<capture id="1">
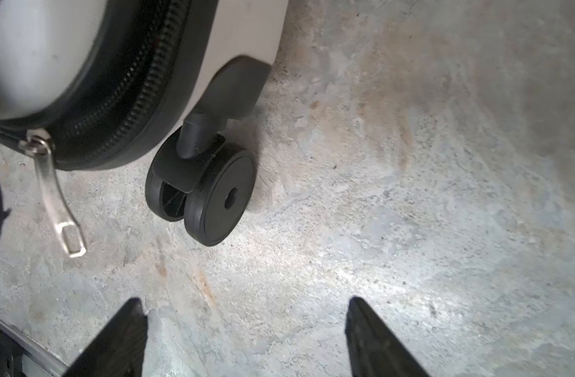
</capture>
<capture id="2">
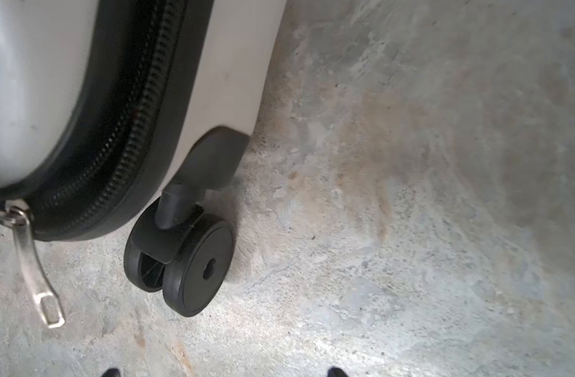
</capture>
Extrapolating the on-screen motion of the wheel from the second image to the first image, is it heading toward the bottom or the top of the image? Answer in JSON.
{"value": "the top"}
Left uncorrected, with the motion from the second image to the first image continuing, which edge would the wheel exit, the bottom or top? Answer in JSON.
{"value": "top"}
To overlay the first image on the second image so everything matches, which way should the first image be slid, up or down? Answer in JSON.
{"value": "down"}
